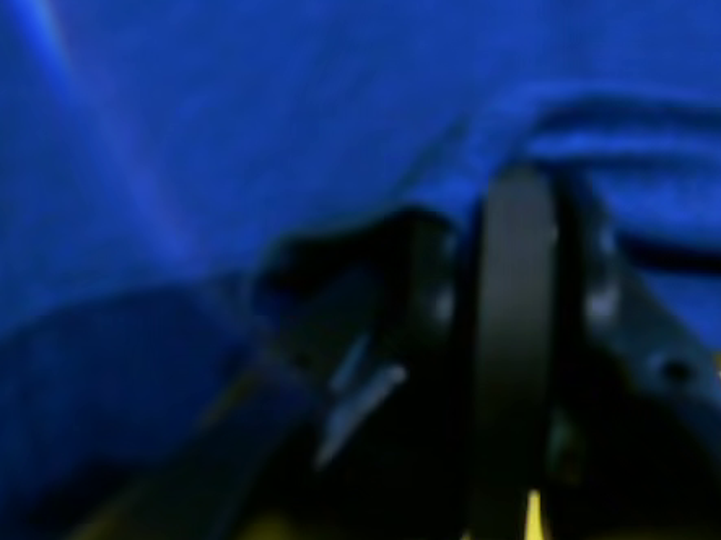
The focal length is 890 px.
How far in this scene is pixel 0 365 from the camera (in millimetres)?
174

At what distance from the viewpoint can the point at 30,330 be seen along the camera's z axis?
0.178m

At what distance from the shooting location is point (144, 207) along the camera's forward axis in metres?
0.192

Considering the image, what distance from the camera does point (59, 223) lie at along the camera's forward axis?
18.2cm

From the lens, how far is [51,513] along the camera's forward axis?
0.175m

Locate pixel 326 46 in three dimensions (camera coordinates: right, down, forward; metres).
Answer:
(-0.007, -0.054, 0.220)

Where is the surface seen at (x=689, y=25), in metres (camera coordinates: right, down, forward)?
(0.118, -0.088, 0.305)

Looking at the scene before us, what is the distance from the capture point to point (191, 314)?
0.195 m

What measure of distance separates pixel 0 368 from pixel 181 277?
3.8cm

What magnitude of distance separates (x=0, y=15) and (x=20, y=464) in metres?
0.084

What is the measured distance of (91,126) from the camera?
18.7cm

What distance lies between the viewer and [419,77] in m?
0.234

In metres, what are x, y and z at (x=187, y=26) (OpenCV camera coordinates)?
(-0.036, -0.053, 0.201)

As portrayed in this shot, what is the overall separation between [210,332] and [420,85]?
0.087 metres

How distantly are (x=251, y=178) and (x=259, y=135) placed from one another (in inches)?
0.40

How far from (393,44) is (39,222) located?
0.099m

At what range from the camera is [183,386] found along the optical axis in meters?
0.192
